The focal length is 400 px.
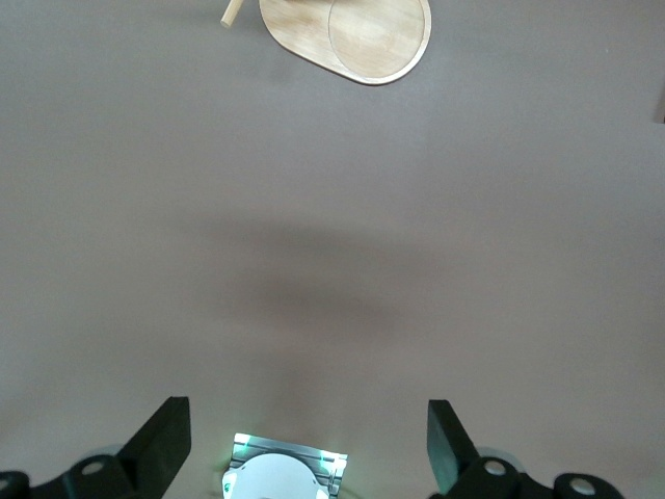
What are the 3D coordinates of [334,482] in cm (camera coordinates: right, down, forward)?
(-0.3, 40.4, 70.6)

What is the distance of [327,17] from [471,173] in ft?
0.895

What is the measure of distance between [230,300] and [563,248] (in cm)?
49.6

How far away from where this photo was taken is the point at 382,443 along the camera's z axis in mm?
679

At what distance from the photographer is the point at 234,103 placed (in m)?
0.534

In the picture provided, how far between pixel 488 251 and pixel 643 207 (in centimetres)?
21.7

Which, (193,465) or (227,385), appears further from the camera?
(193,465)

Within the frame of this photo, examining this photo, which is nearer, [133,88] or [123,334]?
[133,88]

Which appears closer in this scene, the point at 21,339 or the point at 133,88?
the point at 133,88

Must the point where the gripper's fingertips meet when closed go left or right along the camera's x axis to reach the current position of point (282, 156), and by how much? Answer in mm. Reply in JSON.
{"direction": "left", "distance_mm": 63}

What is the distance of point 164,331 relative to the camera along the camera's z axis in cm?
63.3

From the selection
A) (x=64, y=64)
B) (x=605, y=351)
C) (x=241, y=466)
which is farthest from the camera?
(x=241, y=466)

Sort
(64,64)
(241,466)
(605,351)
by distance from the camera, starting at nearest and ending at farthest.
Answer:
(64,64)
(605,351)
(241,466)

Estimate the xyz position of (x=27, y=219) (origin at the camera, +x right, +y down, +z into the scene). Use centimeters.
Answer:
(-45.5, -5.0, 58.9)

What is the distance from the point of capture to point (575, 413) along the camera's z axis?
2.133ft

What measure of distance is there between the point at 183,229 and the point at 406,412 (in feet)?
1.496

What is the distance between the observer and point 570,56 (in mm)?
505

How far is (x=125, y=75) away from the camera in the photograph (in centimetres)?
52.9

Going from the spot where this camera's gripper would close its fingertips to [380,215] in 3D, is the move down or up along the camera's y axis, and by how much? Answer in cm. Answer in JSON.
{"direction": "up", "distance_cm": 11.6}

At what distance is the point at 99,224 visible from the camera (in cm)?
58.8

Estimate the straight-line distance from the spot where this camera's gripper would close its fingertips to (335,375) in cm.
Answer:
49.9

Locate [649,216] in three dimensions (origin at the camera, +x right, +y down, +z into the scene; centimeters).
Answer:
(43.8, -5.2, 55.7)

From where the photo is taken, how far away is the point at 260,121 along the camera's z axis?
540mm

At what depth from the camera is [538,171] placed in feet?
1.788

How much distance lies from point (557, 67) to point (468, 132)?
13.3 cm

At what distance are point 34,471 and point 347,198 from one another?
0.748 m

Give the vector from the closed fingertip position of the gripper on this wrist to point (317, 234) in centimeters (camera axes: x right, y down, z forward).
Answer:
(-1.6, -9.0, 41.7)
